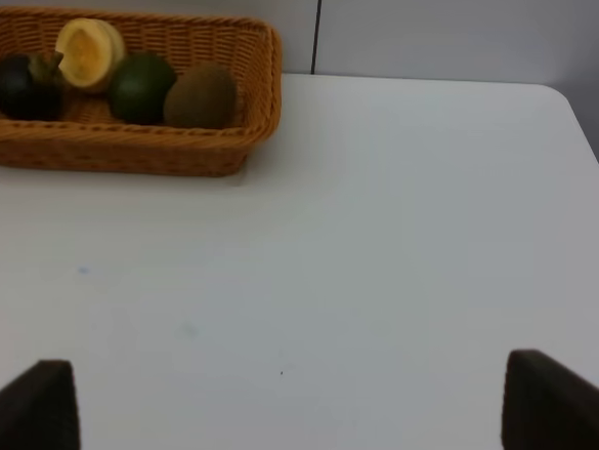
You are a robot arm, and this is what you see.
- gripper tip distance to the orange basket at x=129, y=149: 41.6 cm.
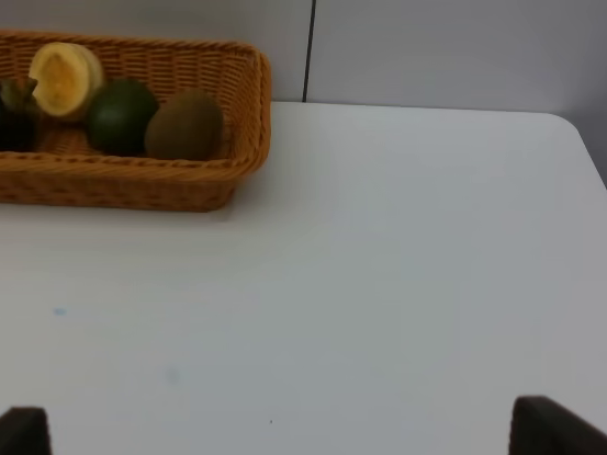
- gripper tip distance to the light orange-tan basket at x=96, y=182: 42.2 cm.
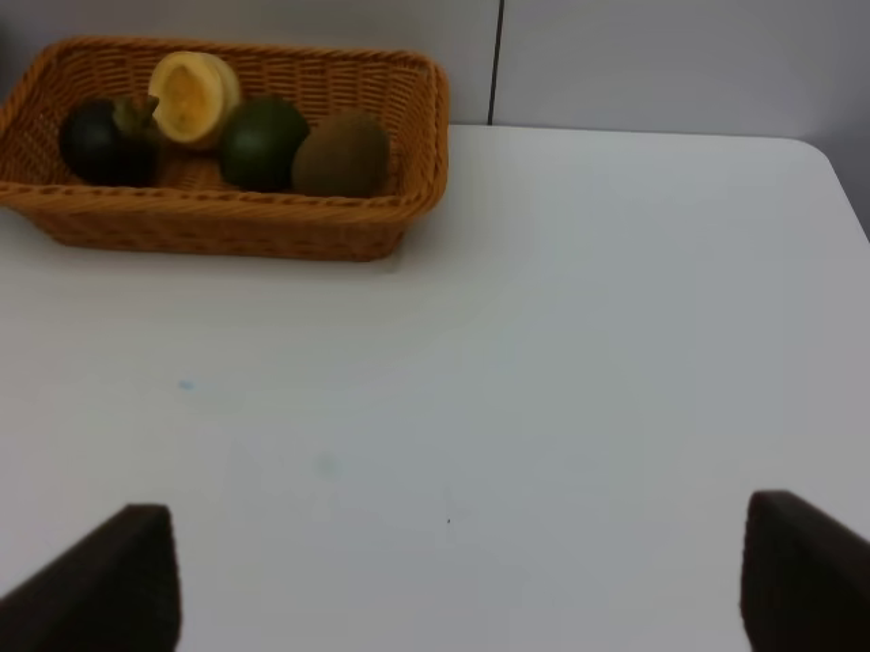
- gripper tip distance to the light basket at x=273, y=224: 41.0 cm.
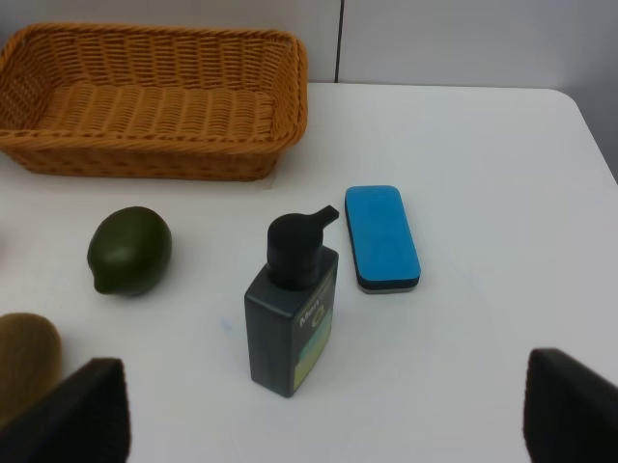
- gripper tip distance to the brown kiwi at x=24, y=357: 30.7 cm.
